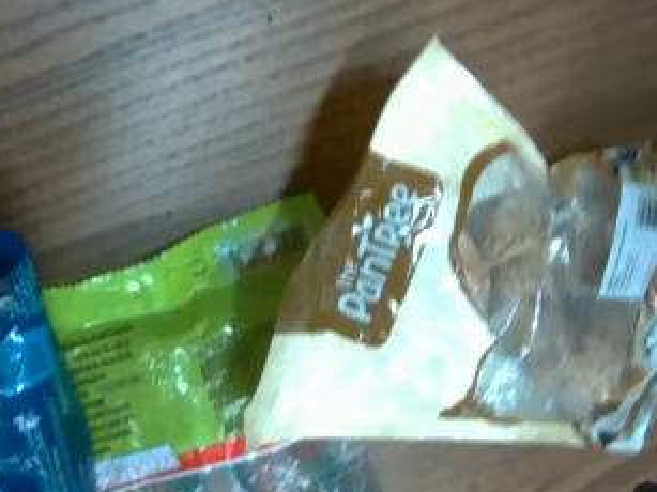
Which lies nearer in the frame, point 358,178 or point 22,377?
point 22,377

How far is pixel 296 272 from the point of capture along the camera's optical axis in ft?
0.832

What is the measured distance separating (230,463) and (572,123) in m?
0.209

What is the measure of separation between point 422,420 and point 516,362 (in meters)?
0.045

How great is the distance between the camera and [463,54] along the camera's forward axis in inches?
11.64

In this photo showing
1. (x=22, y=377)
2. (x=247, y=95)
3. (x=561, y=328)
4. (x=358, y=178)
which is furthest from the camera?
(x=561, y=328)

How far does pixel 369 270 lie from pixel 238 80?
8.9 cm

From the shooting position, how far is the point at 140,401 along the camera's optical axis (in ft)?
0.857

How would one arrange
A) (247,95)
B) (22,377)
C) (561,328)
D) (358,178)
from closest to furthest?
(22,377)
(358,178)
(247,95)
(561,328)

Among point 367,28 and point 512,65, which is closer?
point 367,28

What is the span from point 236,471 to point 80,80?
16.0 cm

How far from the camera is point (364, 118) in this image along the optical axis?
0.941 feet

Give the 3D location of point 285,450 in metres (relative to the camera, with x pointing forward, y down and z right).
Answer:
(0.272, 0.081, -0.017)

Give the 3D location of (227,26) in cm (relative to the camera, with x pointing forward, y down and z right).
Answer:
(26.3, -8.2, -3.8)

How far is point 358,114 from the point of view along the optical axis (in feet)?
0.936

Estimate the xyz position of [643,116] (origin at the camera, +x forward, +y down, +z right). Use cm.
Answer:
(33.0, -5.9, 14.4)

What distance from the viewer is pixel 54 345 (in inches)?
9.15

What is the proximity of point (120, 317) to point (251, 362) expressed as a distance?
0.053 m

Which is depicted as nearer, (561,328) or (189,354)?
(189,354)

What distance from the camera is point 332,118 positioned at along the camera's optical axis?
0.282 m

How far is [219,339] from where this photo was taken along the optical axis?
26.6 centimetres

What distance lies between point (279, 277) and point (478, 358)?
8.5 cm

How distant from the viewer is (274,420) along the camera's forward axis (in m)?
0.250
